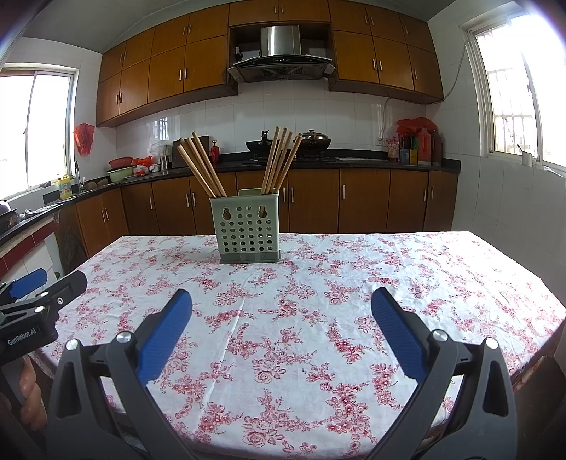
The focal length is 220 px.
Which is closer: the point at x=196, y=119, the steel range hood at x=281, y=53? steel range hood at x=281, y=53
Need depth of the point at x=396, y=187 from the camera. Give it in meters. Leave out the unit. 1.47
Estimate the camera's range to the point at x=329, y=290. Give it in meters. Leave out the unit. 0.34
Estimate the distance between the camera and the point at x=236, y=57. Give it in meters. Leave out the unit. 1.53
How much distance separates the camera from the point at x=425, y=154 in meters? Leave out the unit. 1.53
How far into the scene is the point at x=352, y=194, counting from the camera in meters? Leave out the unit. 1.51
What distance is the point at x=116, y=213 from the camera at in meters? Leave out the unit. 1.48
